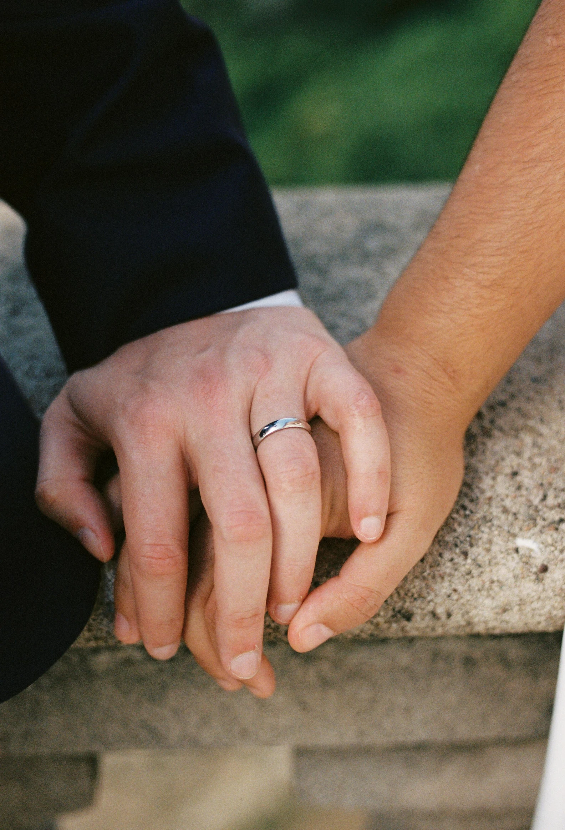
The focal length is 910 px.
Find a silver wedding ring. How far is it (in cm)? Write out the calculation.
Location: (279, 427)
Edge pixels: (253, 437), (307, 421)
Size in pixels = √((307 - 253)² + (437 - 421)²) = 56 px
Real size ≈ 2.0 cm
Distance from the camera = focal length × real size / size in pixels = 910 × 2.0 / 56 = 32.5 cm
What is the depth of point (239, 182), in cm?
37.8
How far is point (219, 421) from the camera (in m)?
0.323
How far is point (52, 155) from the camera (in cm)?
37.0
